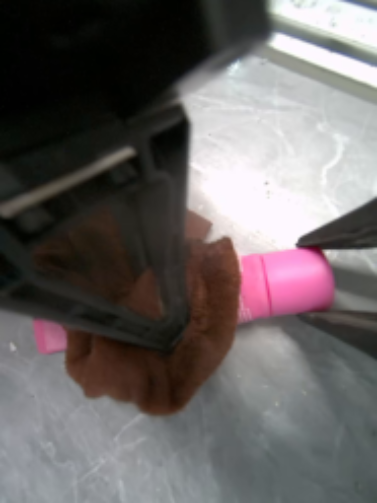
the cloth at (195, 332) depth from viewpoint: 91mm.
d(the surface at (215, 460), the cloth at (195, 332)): 68mm.
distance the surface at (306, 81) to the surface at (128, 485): 245mm.
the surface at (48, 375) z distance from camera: 121mm.
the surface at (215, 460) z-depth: 93mm.
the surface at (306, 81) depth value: 137mm.
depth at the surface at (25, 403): 119mm.
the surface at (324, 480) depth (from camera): 83mm.
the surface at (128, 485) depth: 97mm.
